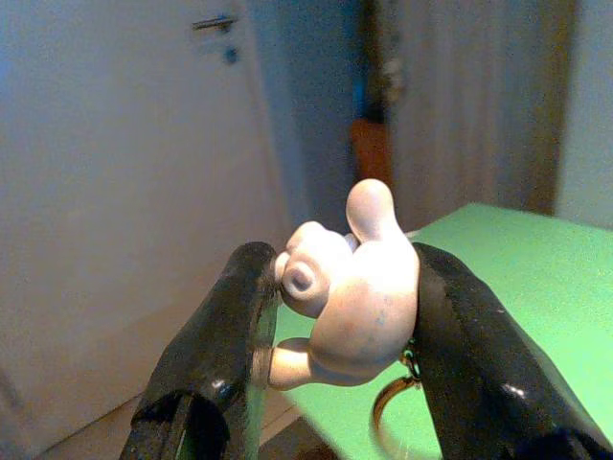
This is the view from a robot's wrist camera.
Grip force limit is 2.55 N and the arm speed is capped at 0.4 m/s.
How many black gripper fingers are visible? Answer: Two fingers.
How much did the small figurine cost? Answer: I can't tell its price from the photo.
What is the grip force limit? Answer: The grip force limit is 2.55 N.
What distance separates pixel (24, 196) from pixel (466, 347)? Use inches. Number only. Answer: 39.6
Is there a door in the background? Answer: Yes, there is.
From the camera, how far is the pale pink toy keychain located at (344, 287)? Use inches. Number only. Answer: 3.2
